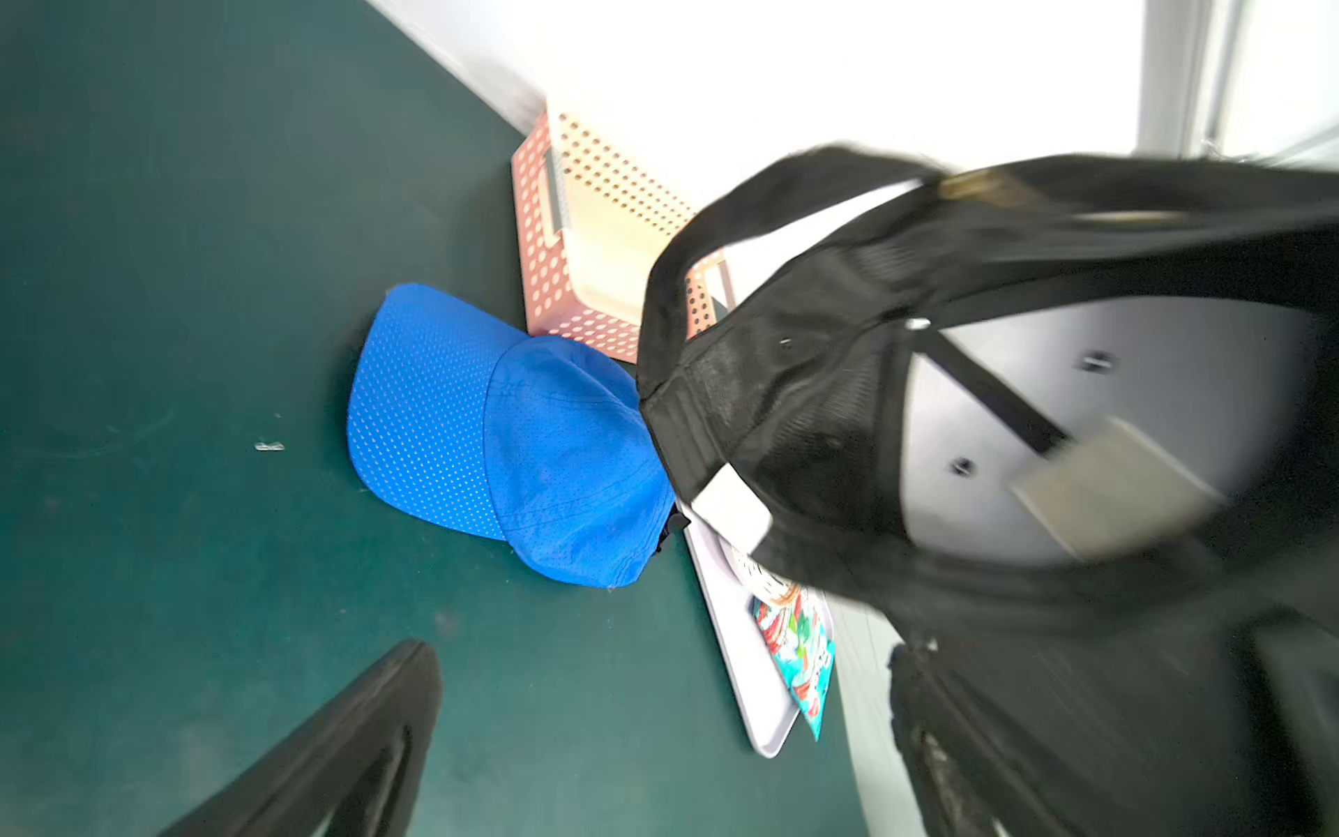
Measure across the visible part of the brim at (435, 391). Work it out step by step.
Real span: about 15.2 cm
Edge pixels: (422, 519), (446, 294)
Span in pixels = sqrt((446 - 422)^2 + (519 - 294)^2) = 226 px
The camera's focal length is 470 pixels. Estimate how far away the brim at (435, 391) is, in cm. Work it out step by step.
Distance = focal length * real span / span in pixels = 470 * 15.2 / 226 = 31.6 cm
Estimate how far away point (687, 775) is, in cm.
42.3
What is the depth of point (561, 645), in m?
0.365
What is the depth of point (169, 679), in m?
0.211
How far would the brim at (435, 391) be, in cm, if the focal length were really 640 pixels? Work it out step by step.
Distance = focal length * real span / span in pixels = 640 * 15.2 / 226 = 43.0 cm
